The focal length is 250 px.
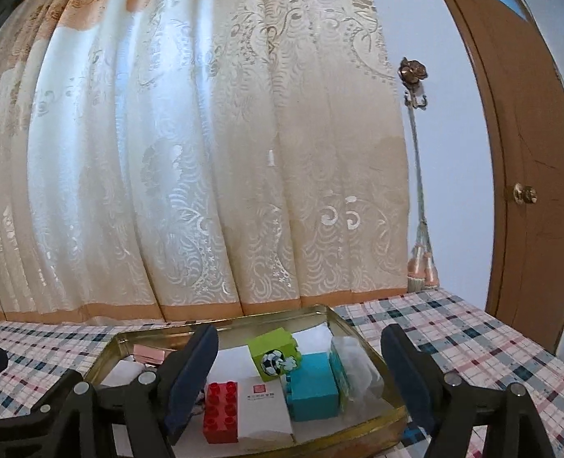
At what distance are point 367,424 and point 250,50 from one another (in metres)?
0.469

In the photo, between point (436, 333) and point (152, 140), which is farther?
point (152, 140)

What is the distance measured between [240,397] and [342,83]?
0.421 m

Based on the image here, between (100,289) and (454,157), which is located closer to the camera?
(100,289)

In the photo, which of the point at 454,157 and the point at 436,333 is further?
the point at 454,157

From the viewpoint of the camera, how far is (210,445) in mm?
144

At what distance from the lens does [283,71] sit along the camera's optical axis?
13.16 inches

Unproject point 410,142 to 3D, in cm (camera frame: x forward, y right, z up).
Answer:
(42.9, 24.5, 17.7)

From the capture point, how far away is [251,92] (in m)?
0.342

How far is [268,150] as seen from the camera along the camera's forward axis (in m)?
0.358

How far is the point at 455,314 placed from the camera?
315 millimetres

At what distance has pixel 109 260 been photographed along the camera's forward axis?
366mm

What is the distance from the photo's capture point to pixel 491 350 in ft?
0.673

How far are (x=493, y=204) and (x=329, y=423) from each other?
2.104 ft

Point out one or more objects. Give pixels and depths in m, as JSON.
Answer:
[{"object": "football sticker", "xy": [275, 353], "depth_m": 0.199}, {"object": "red seal", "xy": [260, 388], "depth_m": 0.189}, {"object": "red toy brick", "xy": [220, 411], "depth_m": 0.168}]

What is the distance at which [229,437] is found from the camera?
0.147m

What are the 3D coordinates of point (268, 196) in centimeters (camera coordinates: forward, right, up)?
(37.0, -2.0, 4.7)

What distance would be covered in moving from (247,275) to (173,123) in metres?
0.267
